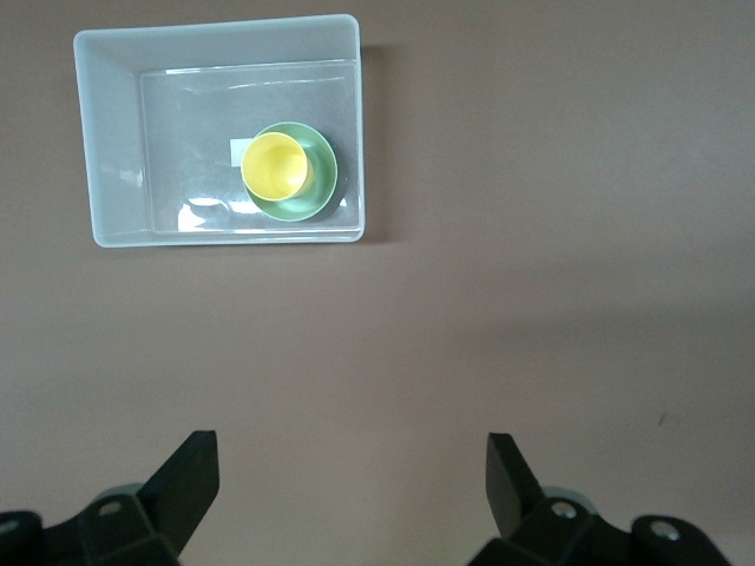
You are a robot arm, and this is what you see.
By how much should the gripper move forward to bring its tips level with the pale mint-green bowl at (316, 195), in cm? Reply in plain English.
Depth-wise, along the approach, the pale mint-green bowl at (316, 195) lies in front of the fingers by 40.1 cm.
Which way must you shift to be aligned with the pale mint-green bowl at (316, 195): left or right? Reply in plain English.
To bring the tool in line with the pale mint-green bowl at (316, 195), nudge it left.
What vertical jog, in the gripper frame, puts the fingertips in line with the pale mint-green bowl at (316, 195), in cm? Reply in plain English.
The up/down offset of the pale mint-green bowl at (316, 195) from the tool axis, in the gripper frame, is 14.0 cm up.
